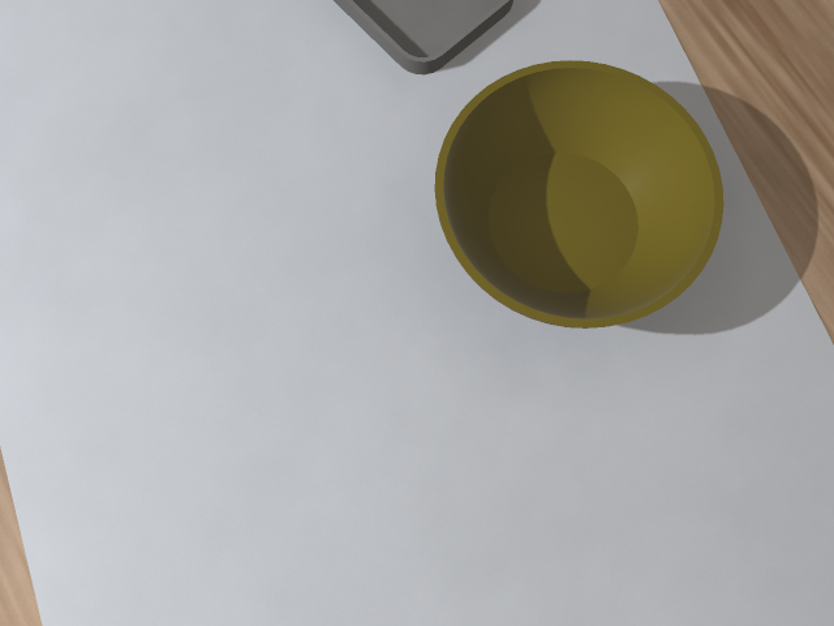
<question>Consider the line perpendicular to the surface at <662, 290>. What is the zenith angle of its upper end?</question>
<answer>67 deg</answer>
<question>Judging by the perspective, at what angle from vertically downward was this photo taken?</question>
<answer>16 deg</answer>
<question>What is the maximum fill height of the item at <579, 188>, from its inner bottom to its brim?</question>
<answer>1.3 inches</answer>
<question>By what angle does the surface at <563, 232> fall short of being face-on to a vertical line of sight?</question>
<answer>0 deg</answer>
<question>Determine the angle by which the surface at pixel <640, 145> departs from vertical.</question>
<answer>35 deg</answer>
